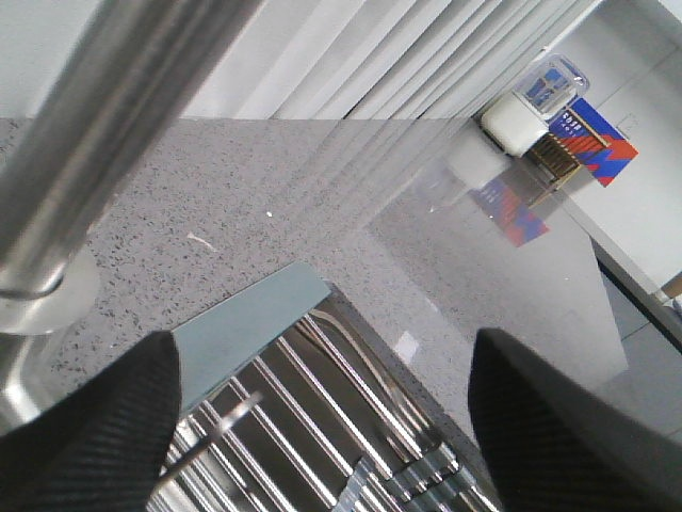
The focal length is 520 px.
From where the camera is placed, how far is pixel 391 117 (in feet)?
3.578

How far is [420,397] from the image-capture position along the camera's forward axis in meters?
0.432

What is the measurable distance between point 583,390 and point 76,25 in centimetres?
30.3

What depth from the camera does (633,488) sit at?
0.062 m

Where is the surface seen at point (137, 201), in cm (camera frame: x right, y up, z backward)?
(-12.5, 2.1, -35.3)

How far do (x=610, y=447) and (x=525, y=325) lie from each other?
701 mm

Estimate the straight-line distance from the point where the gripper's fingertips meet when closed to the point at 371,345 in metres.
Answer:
0.328

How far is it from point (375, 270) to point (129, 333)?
11.71 inches

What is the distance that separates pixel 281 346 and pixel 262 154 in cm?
23.9

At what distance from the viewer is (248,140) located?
0.545 meters

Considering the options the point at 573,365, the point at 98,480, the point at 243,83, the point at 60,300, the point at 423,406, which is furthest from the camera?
the point at 573,365

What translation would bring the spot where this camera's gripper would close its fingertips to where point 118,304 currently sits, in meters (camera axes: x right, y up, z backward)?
(-0.111, -0.008, -0.161)

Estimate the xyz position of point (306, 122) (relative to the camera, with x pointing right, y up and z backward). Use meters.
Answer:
(-0.026, 0.147, -0.703)

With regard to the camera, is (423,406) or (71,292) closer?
(71,292)

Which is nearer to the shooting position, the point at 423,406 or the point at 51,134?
the point at 51,134

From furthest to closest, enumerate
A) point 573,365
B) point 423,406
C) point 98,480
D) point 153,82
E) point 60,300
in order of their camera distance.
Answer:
point 573,365, point 423,406, point 60,300, point 153,82, point 98,480

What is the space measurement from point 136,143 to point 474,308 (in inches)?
22.65

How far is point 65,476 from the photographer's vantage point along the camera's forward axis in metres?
0.068

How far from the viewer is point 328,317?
43.3 centimetres

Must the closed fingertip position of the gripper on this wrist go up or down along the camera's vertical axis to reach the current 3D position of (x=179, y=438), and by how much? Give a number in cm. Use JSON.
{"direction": "down", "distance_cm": 8.2}

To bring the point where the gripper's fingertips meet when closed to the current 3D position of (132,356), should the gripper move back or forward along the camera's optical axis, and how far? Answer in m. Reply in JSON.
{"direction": "back", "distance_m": 0.019}

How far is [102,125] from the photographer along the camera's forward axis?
110 millimetres

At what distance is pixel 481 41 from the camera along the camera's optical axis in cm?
104.5

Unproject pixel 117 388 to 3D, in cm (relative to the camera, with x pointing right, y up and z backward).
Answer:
(-3.5, -2.6, -8.9)

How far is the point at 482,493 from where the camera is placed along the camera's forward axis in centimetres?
40.7

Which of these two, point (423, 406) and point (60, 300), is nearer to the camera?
point (60, 300)

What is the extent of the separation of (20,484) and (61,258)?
0.272 feet
